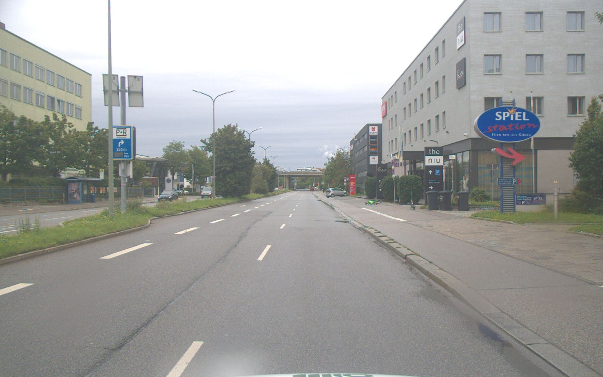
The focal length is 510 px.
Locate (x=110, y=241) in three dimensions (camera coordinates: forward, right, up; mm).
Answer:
(14487, -5598, -1511)

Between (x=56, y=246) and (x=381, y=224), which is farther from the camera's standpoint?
(x=381, y=224)

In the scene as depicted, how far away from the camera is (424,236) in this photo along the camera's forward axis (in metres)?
14.8

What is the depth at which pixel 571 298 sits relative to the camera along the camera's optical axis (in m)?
6.64

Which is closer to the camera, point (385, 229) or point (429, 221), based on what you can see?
point (385, 229)

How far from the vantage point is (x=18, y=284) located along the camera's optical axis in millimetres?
7921

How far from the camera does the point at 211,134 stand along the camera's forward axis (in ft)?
191

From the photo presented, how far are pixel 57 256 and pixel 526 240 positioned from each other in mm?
11056

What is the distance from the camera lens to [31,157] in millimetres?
44927

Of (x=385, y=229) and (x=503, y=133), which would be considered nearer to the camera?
(x=385, y=229)

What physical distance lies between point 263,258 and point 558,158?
34.6m

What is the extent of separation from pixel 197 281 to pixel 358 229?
39.9 feet

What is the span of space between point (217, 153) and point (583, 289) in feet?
170

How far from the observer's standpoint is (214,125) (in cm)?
4873

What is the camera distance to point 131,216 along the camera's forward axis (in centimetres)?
1928

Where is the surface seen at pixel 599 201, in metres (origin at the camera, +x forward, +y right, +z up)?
(23.19, 13.38, -0.70)

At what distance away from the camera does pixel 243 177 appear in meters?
56.9

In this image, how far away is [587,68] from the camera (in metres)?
39.0

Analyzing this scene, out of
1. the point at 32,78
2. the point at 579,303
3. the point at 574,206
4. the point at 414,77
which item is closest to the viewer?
the point at 579,303

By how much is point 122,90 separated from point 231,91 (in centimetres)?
2596

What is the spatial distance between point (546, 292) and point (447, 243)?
578cm

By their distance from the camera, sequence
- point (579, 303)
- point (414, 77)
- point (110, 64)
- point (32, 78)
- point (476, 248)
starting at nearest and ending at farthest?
point (579, 303), point (476, 248), point (110, 64), point (414, 77), point (32, 78)

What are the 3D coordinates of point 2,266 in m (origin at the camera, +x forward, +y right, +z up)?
(9.79, -5.87, -1.49)
